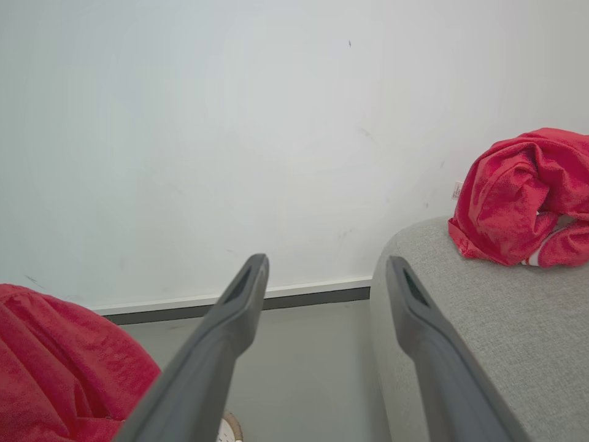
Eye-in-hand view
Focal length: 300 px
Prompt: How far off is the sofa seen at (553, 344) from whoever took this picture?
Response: 7.8 in

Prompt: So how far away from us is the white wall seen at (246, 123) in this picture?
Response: 24.8 in

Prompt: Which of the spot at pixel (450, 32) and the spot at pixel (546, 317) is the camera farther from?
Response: the spot at pixel (450, 32)

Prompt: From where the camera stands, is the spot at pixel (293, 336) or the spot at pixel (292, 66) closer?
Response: the spot at pixel (292, 66)

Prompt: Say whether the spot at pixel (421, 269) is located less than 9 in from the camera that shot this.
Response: no

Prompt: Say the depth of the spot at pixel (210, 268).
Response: 31.0 in

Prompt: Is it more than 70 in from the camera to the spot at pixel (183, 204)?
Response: no

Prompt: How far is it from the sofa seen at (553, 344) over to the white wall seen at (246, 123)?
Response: 23.6 in

